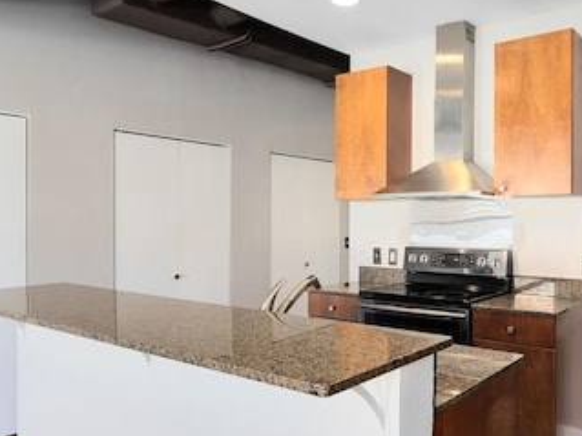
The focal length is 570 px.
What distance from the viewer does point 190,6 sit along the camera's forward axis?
3845 mm

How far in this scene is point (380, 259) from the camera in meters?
4.06

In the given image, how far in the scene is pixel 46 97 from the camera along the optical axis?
391cm

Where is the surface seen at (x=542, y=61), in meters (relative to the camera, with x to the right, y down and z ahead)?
(1.39, -0.86, 2.97)

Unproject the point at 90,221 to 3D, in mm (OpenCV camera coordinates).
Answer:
(-1359, 21, 4149)

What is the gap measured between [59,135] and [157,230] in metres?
1.01

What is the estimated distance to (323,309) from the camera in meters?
3.77

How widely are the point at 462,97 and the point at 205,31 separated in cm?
184

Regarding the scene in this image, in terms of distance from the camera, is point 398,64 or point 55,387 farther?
point 398,64

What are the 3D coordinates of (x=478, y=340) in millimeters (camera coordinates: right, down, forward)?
(990, 640, 2905)

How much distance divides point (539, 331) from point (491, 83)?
1609 millimetres

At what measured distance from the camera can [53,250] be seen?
13.0ft

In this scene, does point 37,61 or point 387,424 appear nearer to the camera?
point 387,424

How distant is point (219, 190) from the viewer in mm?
5004

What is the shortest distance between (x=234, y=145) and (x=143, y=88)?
96cm

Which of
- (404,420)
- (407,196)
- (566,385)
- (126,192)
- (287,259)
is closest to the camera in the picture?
(404,420)

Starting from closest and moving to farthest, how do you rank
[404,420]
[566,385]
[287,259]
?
[404,420], [566,385], [287,259]

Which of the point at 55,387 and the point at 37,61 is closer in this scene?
the point at 55,387

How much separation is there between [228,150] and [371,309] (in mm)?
2300

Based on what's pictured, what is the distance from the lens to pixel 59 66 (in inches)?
156

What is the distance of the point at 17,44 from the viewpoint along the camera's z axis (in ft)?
12.4

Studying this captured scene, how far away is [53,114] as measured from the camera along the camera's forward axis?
155 inches

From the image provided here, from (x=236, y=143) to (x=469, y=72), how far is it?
2.30 metres
